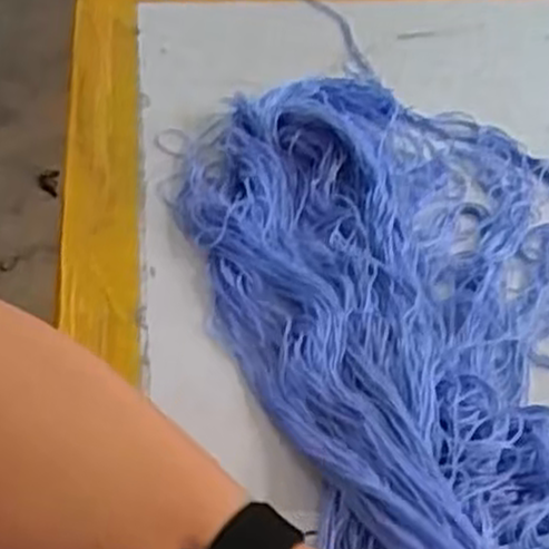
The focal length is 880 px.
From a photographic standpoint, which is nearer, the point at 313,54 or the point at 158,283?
the point at 158,283

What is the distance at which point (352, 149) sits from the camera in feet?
1.823

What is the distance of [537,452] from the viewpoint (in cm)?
42.4

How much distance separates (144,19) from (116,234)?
0.246m

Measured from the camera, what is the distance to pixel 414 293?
0.499 meters

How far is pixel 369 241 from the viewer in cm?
52.6

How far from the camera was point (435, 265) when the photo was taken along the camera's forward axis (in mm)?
527

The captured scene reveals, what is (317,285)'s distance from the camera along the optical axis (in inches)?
19.67

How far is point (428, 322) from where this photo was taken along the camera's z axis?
1.600 feet

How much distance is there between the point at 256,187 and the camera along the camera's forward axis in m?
0.534

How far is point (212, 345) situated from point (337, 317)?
70mm

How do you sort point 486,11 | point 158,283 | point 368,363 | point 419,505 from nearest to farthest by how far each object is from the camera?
point 419,505
point 368,363
point 158,283
point 486,11

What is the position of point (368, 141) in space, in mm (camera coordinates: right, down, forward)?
(58, -83, 560)

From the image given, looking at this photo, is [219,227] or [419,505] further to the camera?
[219,227]

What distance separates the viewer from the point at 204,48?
67.3cm

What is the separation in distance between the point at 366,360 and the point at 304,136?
17.3 centimetres

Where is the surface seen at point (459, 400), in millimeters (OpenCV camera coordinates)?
(91, 62, 438)

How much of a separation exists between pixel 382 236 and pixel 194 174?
13.1cm

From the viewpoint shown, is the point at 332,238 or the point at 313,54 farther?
the point at 313,54

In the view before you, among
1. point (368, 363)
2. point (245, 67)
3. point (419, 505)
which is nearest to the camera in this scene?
point (419, 505)

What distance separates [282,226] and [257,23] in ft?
0.769

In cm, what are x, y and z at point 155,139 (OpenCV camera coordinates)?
(-8.1, -9.2, 60.3)
